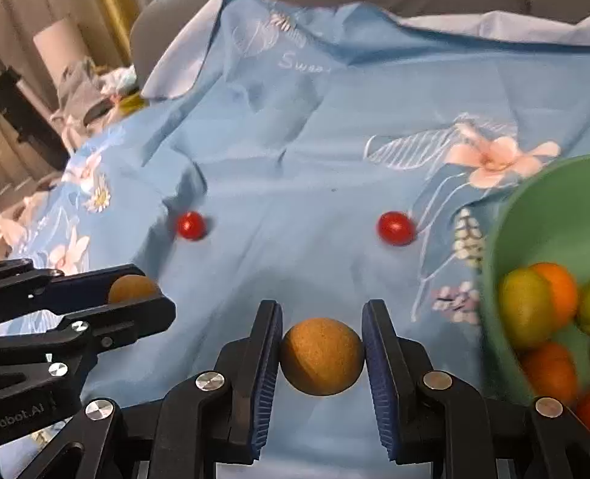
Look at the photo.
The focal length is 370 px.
pixel column 454, row 61 depth from viewpoint	47 cm
more remote of pixel column 34, row 48 and pixel column 304, row 445	Pixel column 34, row 48
pixel column 304, row 445 → pixel column 519, row 422 length	15 cm
